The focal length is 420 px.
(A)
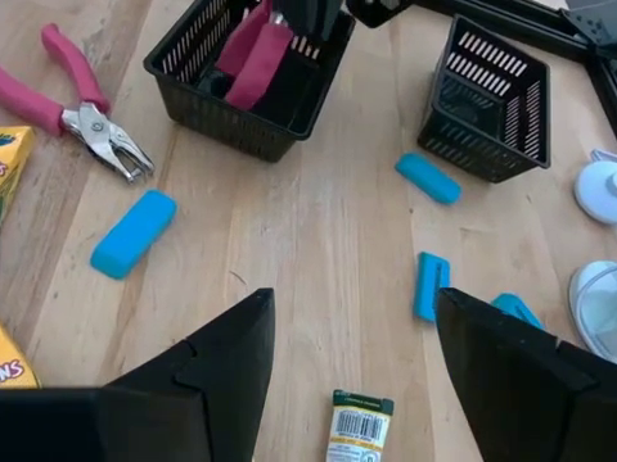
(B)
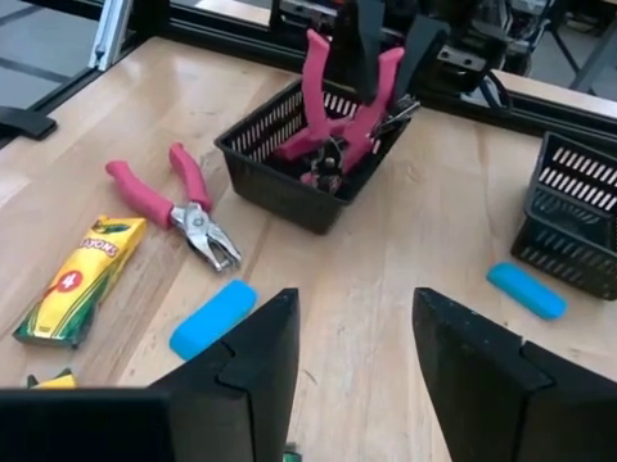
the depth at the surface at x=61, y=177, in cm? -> 33.1 cm
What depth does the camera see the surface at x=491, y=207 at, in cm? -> 40.0 cm
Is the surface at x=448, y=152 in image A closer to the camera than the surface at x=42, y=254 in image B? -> no
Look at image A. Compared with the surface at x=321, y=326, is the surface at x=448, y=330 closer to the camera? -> yes
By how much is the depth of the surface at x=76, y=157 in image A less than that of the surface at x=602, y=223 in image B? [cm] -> 13.5 cm
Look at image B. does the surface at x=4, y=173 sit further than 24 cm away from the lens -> yes
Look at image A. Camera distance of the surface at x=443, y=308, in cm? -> 10.0 cm
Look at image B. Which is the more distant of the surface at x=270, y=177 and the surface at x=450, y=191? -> the surface at x=450, y=191
